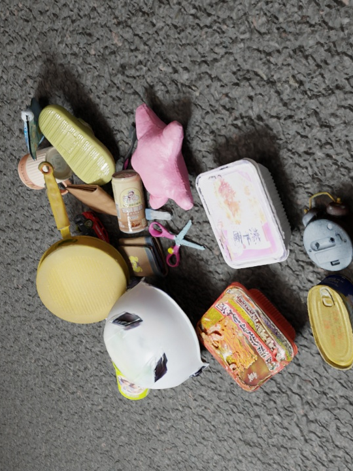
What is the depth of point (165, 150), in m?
1.040
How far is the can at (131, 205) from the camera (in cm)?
118.4
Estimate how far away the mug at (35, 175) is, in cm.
132.5
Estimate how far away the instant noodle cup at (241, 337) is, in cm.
107.7
